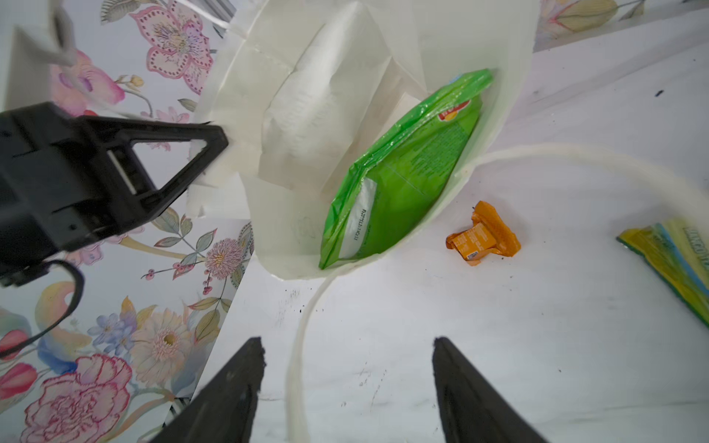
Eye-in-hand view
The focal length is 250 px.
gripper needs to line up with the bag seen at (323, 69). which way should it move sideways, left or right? left
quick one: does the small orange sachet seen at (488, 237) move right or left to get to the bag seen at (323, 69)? left
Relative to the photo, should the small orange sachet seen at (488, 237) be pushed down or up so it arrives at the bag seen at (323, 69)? up
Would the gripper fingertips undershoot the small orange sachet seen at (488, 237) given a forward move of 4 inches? yes
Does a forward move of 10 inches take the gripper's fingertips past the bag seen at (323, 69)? yes
